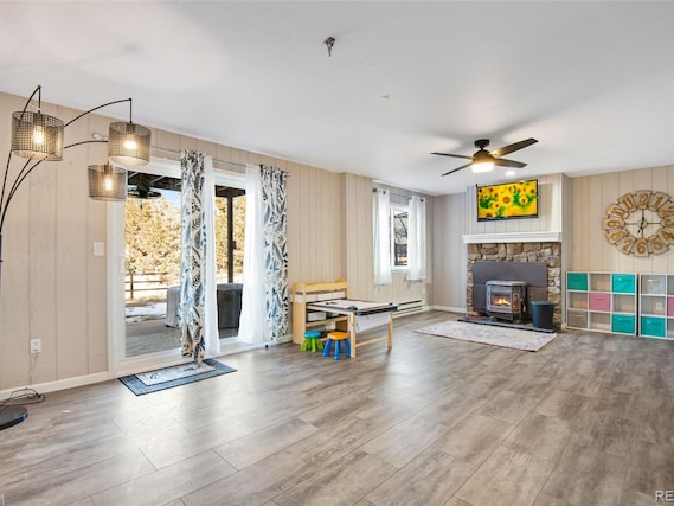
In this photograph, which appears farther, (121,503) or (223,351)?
(223,351)

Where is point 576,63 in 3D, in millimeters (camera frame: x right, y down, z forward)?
(1727, -1367, 2511)

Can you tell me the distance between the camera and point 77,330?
3.51 meters

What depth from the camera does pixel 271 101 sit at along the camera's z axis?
10.7 feet

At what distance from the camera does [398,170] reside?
5.78 metres

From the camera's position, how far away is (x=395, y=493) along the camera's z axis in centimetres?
186

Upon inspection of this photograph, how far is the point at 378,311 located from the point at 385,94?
2.61 m

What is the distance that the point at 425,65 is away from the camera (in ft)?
8.57

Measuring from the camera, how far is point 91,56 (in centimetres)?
258

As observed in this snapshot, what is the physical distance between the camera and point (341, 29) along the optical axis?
7.26 feet

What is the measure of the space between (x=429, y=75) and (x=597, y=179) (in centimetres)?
488

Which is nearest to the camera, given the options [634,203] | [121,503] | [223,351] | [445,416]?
[121,503]

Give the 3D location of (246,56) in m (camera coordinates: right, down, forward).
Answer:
(-0.62, -1.37, 2.53)

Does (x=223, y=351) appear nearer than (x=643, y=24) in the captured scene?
No

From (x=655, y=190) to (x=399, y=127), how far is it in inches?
179

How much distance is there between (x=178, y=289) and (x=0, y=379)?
2.44 metres

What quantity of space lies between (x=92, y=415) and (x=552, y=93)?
180 inches

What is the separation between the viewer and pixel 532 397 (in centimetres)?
305

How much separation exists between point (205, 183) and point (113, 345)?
1.96 m

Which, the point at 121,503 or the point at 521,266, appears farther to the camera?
the point at 521,266

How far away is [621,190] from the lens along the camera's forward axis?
5.66 m

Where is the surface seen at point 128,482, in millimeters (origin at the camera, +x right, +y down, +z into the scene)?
(-1141, 1262, 2027)

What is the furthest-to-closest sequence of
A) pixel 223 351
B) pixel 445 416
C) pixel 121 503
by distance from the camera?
pixel 223 351 > pixel 445 416 > pixel 121 503
